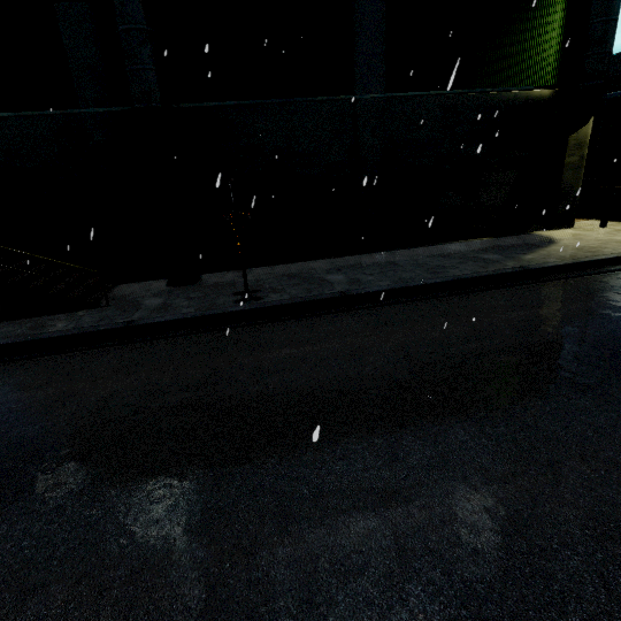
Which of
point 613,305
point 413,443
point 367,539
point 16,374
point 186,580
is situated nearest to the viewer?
point 186,580

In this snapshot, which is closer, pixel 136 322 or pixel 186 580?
pixel 186 580

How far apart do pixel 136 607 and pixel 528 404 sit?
16.0ft

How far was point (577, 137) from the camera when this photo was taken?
543 inches

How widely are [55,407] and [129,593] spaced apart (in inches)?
145

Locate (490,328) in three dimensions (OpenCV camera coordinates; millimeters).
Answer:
(3458, 352, 7286)

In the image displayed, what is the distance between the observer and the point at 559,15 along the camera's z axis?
12441 millimetres

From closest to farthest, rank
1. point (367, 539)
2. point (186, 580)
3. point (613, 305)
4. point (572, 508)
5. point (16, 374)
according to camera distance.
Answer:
point (186, 580) → point (367, 539) → point (572, 508) → point (16, 374) → point (613, 305)

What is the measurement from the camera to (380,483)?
12.7 ft

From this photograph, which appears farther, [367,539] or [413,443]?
[413,443]

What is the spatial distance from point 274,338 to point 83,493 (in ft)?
13.8

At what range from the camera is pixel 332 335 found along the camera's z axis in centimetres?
743

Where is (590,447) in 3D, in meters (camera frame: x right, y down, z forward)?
(3.06, 1.51, 4.19)

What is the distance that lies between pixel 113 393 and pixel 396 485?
4.54 meters

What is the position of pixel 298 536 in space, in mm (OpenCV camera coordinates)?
(-118, 2049, 3332)

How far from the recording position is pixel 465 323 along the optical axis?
7566 millimetres

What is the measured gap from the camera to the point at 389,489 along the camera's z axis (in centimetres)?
378

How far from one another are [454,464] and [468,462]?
0.15 meters

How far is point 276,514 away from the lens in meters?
3.56

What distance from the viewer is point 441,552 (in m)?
3.15

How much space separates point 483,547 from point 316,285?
24.0ft

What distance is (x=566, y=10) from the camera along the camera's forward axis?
12.5m

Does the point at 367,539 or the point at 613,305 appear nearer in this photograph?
the point at 367,539
